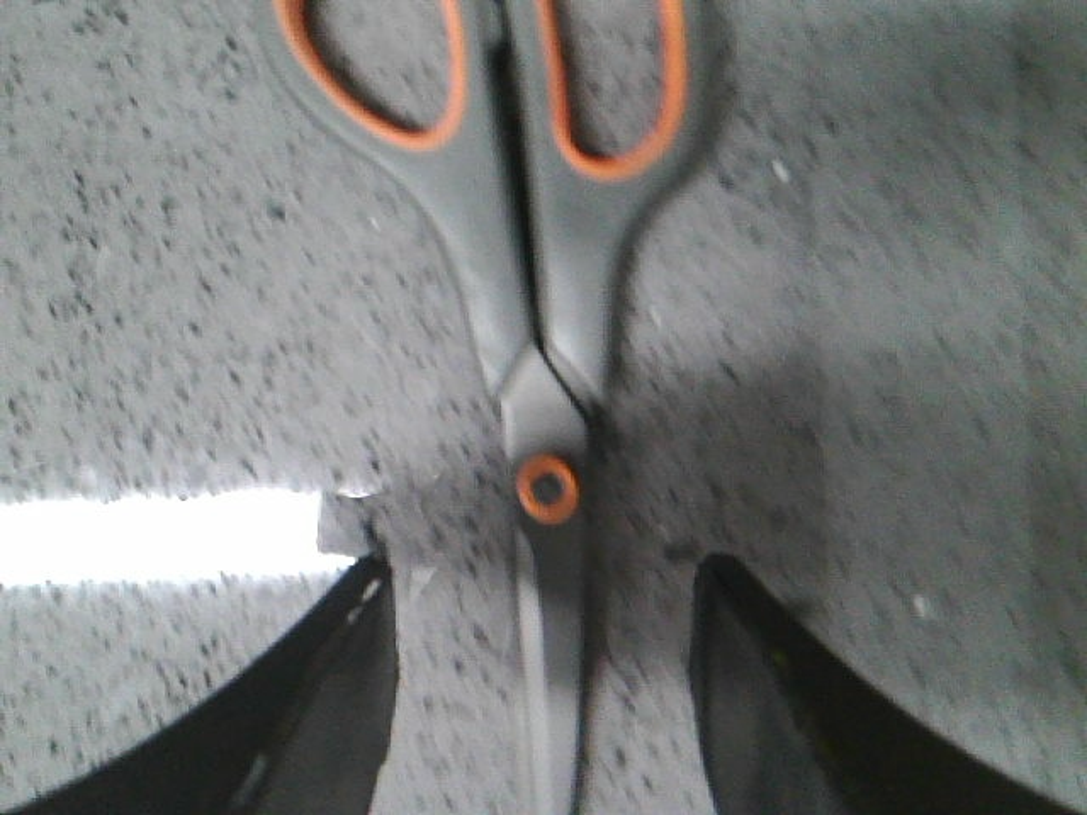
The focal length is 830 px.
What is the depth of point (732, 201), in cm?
15.6
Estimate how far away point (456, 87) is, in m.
0.148
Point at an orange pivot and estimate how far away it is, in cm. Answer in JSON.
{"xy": [549, 493], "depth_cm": 15.1}
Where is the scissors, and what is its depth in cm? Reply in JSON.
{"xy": [534, 216], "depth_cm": 14.9}
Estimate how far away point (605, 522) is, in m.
0.160
